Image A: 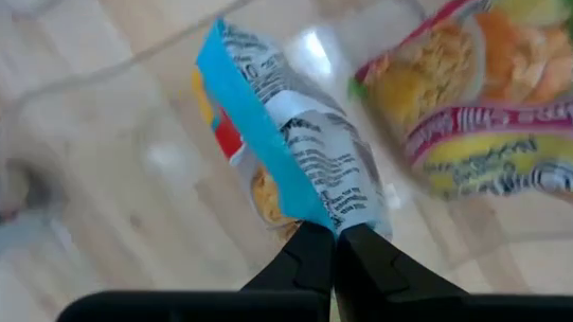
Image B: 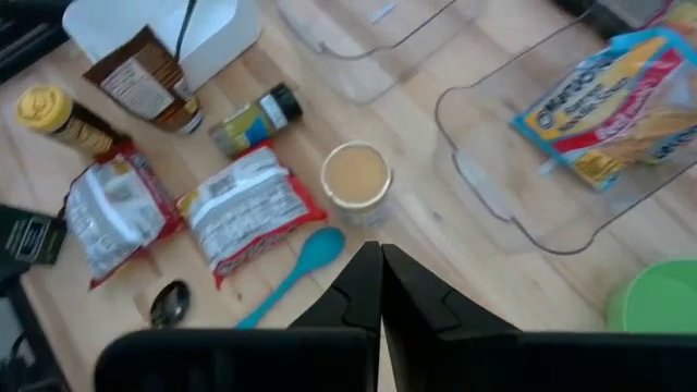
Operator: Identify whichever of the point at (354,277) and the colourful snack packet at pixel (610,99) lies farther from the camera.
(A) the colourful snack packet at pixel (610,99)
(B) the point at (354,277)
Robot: (A) the colourful snack packet at pixel (610,99)
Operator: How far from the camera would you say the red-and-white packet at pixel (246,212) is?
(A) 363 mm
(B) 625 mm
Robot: (A) 363 mm
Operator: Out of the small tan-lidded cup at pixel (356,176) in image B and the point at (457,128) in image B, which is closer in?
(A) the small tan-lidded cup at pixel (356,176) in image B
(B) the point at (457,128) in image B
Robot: (A) the small tan-lidded cup at pixel (356,176) in image B
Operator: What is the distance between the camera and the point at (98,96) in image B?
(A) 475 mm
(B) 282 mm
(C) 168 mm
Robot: (A) 475 mm
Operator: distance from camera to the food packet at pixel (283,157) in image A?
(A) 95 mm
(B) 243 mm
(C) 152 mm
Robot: (A) 95 mm
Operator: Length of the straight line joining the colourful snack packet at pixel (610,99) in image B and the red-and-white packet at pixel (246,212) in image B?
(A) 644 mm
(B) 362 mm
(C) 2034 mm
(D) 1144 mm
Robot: (B) 362 mm
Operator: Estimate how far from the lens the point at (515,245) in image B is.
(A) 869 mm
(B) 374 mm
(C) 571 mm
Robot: (B) 374 mm
